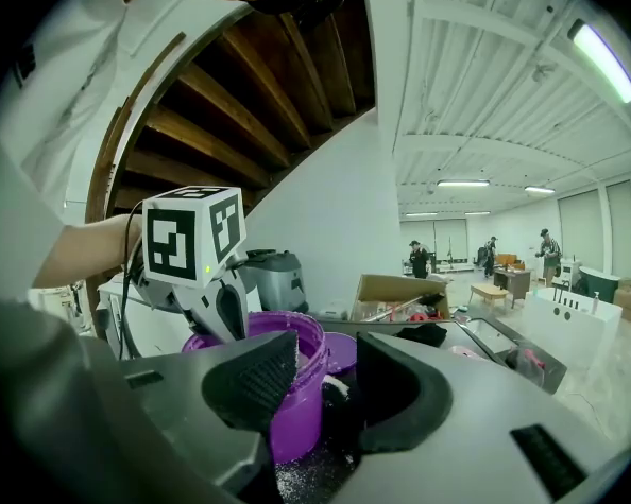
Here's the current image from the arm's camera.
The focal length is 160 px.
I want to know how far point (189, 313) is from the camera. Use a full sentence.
Point (189, 313) is at a depth of 13.0 cm.
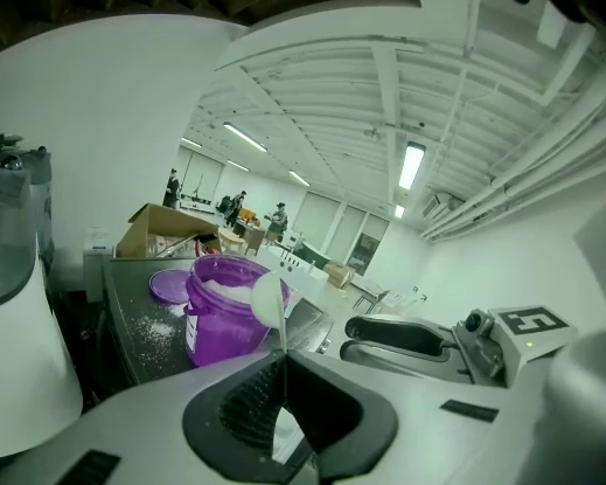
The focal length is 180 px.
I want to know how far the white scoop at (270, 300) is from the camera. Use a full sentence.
The white scoop at (270, 300) is at a depth of 12.5 cm.
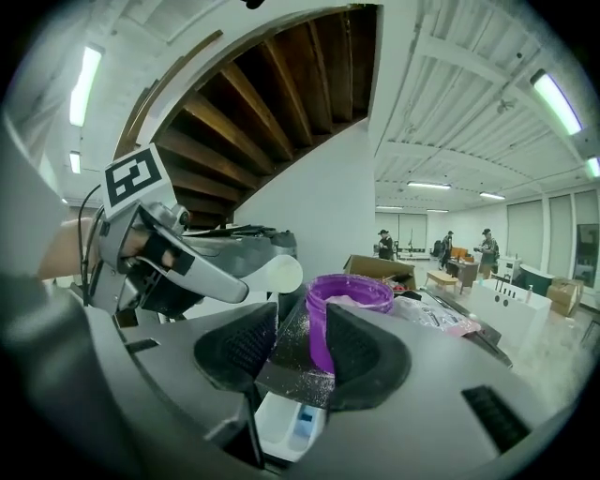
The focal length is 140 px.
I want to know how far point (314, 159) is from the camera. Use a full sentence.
Point (314, 159) is at a depth of 151.9 cm.
